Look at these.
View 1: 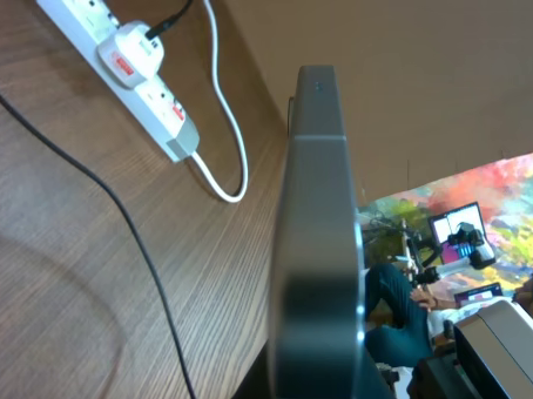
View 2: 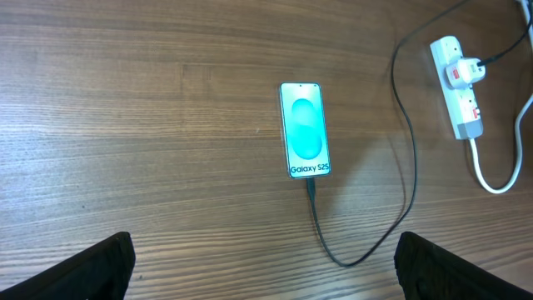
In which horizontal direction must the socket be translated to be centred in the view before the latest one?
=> right
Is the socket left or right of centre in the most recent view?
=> right
